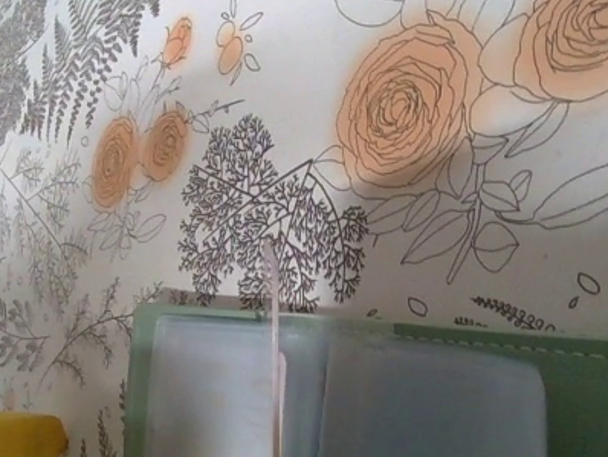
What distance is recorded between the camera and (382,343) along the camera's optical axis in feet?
0.413

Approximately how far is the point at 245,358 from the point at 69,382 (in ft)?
0.425

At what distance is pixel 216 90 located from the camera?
0.200 m

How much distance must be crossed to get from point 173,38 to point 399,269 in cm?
14.4

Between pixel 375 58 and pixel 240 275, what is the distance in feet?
0.226

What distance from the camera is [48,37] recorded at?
0.340 metres

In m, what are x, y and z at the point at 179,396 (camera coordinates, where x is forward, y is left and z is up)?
(0.170, 0.036, -0.049)

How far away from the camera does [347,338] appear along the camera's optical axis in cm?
13.3

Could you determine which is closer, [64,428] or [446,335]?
[446,335]

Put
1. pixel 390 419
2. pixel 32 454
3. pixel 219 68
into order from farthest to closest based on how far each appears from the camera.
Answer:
pixel 32 454 > pixel 219 68 > pixel 390 419

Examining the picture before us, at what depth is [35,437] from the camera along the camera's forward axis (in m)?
0.229

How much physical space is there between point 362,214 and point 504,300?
1.63 inches

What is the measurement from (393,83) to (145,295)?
116mm

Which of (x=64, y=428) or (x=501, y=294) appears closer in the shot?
(x=501, y=294)

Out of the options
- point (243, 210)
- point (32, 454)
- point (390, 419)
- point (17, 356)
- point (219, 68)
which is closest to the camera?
point (390, 419)

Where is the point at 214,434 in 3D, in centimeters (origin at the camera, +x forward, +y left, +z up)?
(15.4, 2.4, -5.5)

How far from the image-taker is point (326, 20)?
0.166m

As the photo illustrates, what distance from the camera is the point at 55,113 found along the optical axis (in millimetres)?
310

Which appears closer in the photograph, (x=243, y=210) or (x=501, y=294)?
(x=501, y=294)

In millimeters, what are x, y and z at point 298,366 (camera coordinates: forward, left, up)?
(139, 1, -32)

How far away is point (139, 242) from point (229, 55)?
0.075 m

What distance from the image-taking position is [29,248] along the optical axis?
304 mm

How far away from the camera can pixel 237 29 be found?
0.197 m
